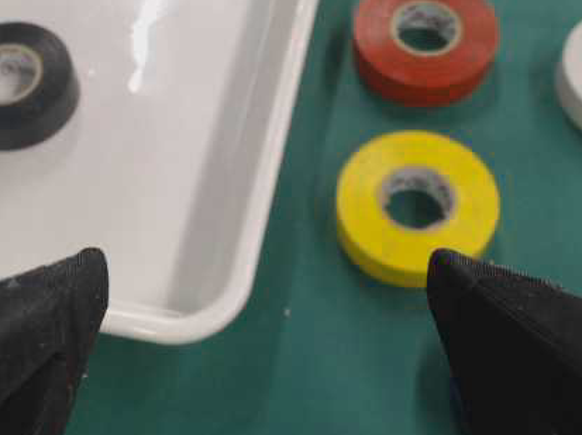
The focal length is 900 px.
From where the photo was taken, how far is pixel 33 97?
16.94 inches

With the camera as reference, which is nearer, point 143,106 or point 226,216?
point 226,216

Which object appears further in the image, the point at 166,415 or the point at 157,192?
the point at 157,192

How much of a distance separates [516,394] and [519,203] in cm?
31.7

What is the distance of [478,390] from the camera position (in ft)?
0.463

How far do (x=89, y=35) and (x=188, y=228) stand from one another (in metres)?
0.130

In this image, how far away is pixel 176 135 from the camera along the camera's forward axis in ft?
1.473

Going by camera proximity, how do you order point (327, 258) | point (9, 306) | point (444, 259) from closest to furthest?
point (9, 306), point (444, 259), point (327, 258)

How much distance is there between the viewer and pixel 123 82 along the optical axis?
1.522 ft

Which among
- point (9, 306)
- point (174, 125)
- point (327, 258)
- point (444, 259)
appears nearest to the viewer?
point (9, 306)

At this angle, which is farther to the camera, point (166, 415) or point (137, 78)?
point (137, 78)

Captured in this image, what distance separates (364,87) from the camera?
0.467 metres

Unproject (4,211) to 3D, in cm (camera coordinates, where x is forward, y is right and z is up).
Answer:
(42.6, -13.7, 0.3)

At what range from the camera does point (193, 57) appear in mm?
473

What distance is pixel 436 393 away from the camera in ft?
1.276

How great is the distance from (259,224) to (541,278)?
0.135 meters

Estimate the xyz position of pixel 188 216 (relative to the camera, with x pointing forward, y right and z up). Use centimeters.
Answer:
(42.7, -4.9, 0.1)

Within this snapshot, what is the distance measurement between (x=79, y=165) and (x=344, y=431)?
0.597ft

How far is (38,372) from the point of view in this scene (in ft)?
0.457

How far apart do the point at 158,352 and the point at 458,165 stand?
0.537ft

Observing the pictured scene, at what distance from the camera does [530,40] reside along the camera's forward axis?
0.484m

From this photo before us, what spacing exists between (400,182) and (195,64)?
12.8cm

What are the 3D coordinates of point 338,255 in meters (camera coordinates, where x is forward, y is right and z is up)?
(0.420, 0.022, -0.018)
